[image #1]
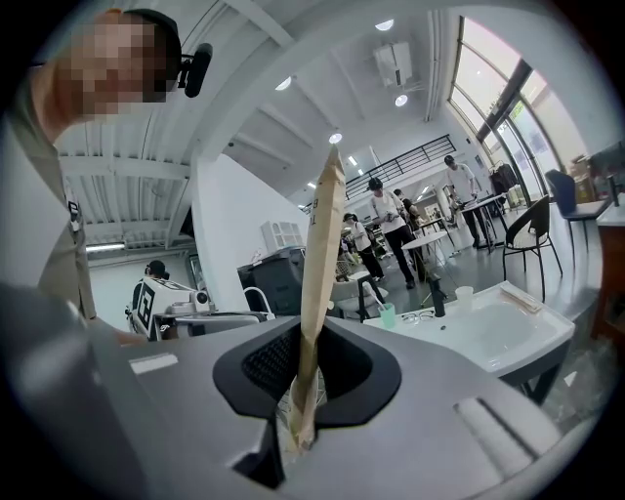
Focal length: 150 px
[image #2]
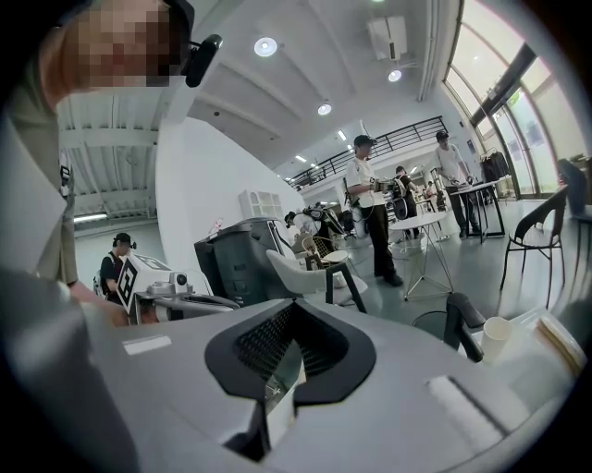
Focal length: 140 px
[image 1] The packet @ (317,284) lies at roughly 0.09 m from the camera.
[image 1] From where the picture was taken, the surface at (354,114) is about 4.12 m away.
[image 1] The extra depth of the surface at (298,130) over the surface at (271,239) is 1.36 m.
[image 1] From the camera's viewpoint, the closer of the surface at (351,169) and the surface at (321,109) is the surface at (321,109).
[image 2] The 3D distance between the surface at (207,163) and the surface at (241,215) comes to 1.15 m.
